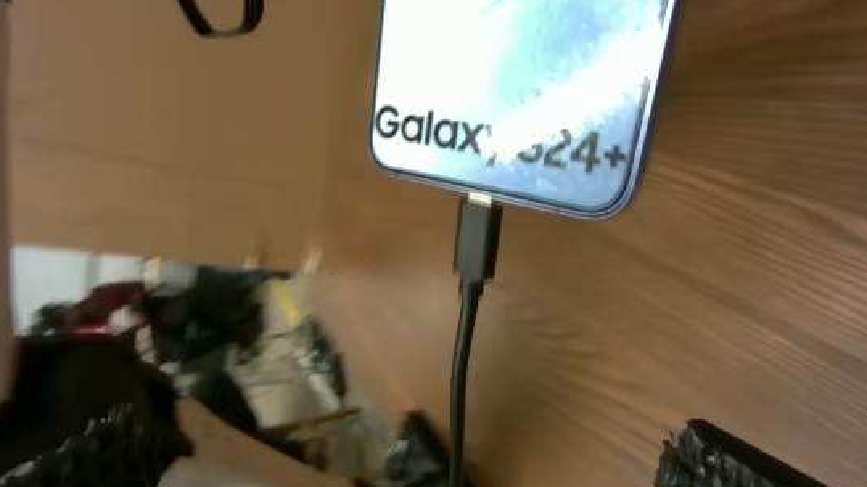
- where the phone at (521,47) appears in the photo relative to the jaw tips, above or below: Above.
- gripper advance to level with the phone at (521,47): 5 centimetres.
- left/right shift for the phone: 2 centimetres to the right.
